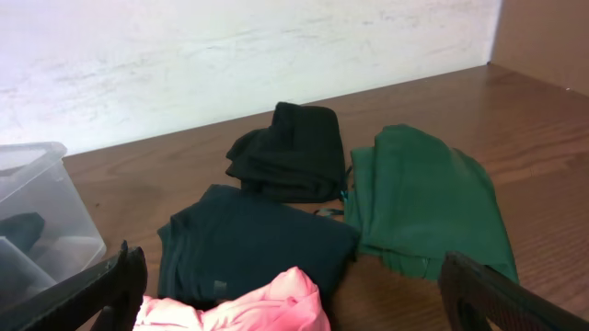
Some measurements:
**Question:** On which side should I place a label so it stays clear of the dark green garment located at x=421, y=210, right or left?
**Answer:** Left.

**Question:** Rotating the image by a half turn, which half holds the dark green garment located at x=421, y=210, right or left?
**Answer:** Left.

